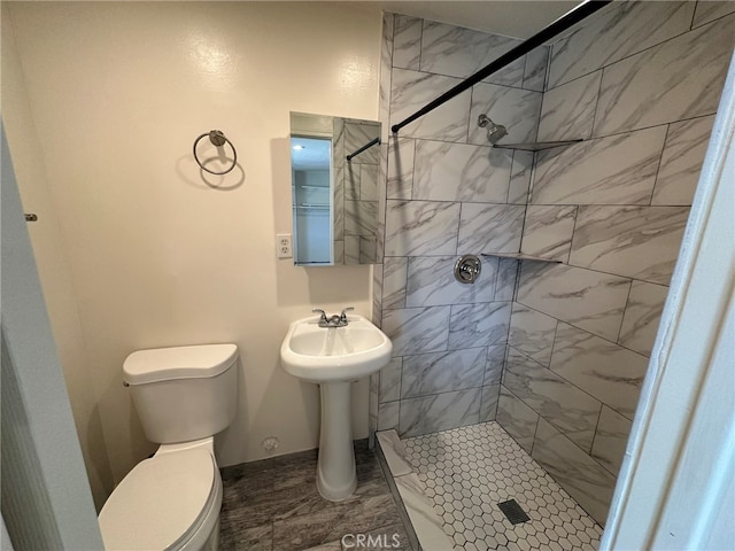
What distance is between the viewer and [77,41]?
1.09 metres

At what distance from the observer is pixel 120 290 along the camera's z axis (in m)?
1.31

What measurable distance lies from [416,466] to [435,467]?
11 centimetres

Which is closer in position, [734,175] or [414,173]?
[734,175]

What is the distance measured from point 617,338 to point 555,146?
1.01 m

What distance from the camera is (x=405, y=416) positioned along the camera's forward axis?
1.82 meters

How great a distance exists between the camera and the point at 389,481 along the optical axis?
1562mm

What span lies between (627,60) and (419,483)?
219cm

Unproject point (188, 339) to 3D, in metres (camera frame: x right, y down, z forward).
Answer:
(-0.89, 0.32, 1.43)

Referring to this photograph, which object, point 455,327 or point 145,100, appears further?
point 455,327

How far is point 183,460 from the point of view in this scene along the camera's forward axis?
3.86 ft

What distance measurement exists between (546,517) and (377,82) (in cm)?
229

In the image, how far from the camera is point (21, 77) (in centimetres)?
106

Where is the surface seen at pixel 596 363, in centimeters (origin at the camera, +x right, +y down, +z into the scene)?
(109, 42, 137)

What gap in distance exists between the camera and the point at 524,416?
1788mm

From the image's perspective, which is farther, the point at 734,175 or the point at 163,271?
the point at 163,271

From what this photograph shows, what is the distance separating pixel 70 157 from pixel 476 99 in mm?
1864

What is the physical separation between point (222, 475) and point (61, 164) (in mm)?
1672

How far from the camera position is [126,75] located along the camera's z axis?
1.16m

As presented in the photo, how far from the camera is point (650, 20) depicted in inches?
44.5

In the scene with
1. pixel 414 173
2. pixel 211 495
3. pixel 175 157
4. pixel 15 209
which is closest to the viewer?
pixel 15 209

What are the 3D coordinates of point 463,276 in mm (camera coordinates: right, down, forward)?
(569, 3, 1709)

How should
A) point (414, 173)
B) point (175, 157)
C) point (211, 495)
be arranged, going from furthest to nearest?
point (414, 173), point (175, 157), point (211, 495)
